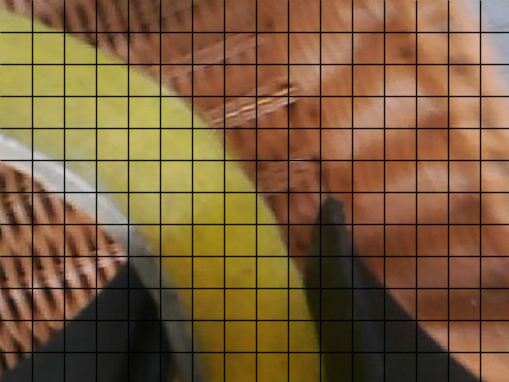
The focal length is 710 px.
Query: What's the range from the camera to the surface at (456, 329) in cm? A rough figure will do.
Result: 18 centimetres.
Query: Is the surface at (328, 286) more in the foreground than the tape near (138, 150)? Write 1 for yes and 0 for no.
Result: 0
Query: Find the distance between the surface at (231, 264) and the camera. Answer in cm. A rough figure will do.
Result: 9 centimetres.
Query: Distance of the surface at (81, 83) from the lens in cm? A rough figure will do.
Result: 9 centimetres.
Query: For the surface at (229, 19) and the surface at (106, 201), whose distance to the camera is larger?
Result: The surface at (229, 19).
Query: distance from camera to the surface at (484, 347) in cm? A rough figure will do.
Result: 17 centimetres.
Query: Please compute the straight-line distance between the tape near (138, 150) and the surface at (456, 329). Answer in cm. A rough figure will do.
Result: 11 centimetres.
